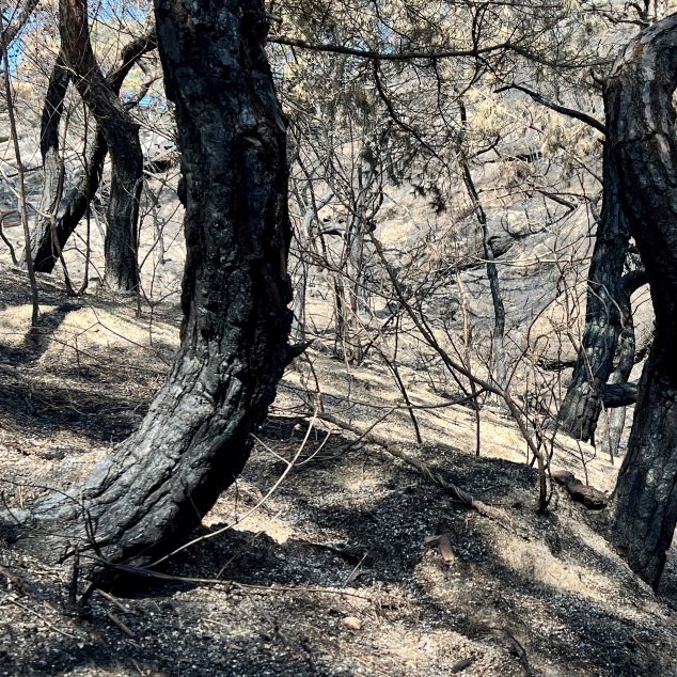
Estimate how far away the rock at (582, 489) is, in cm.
395.5
